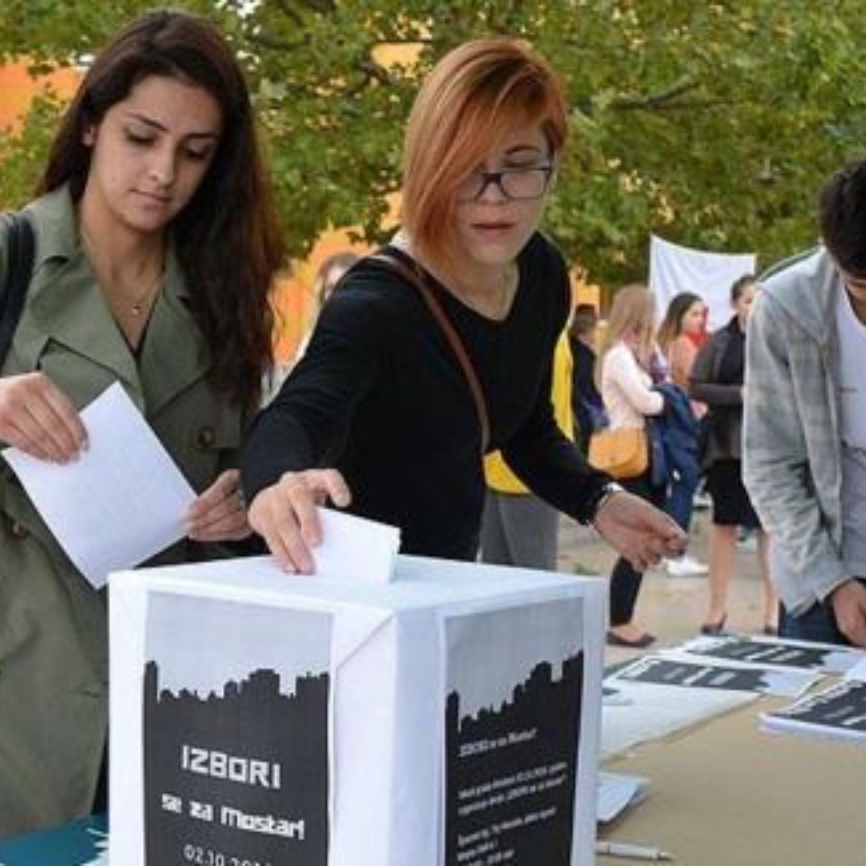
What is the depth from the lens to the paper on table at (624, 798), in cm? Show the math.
Opposite edges: (596, 793), (646, 793)
Real size across the line of sight ≈ 5.6 cm
Apparent size = 646 - 596 = 50 px
Focal length ≈ 1800 px
Depth = focal length × real size / apparent size = 1800 × 5.6 / 50 = 201.6 cm
